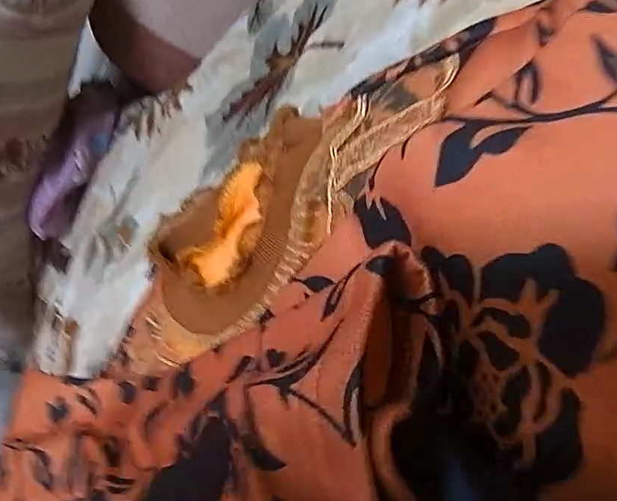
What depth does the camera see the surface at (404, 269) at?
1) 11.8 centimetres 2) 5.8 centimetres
1)
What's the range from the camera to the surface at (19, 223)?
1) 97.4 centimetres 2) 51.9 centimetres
2)
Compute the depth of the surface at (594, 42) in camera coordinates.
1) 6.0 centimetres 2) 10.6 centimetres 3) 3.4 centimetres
2)
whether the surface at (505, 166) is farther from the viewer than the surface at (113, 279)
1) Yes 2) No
2)
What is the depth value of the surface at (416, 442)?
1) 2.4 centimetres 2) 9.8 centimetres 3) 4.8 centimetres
2)
